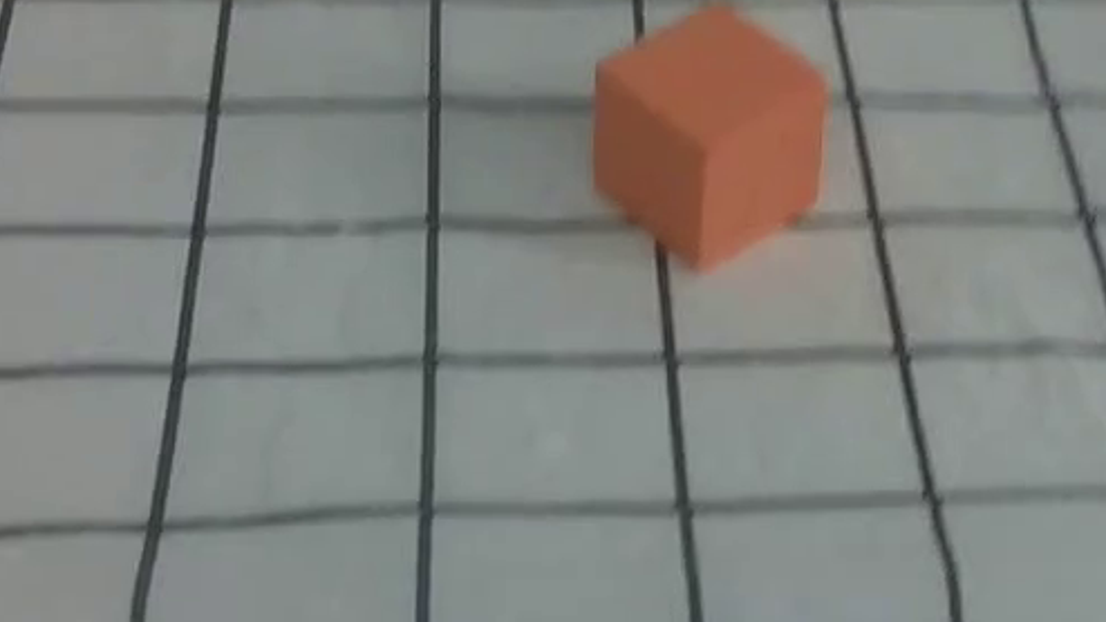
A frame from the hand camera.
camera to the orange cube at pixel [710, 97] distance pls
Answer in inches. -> 16.3 inches
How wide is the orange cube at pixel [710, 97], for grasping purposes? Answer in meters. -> 0.053 meters
